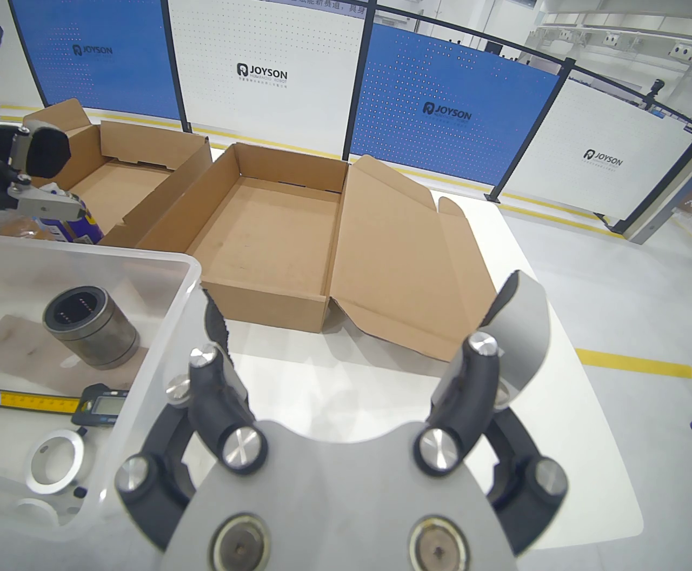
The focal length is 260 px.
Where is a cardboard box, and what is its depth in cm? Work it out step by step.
Pixel: (284, 232)
Edge pixels: (166, 211), (488, 273)
Size in pixels = sqrt((488 - 166)**2 + (273 - 211)**2) = 328 px
Real size ~ 48.3 cm
Distance = focal length * real size / size in pixels = 260 * 48.3 / 328 = 38.3 cm
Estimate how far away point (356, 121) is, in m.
2.149
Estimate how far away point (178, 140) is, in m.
0.449
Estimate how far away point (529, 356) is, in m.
0.075
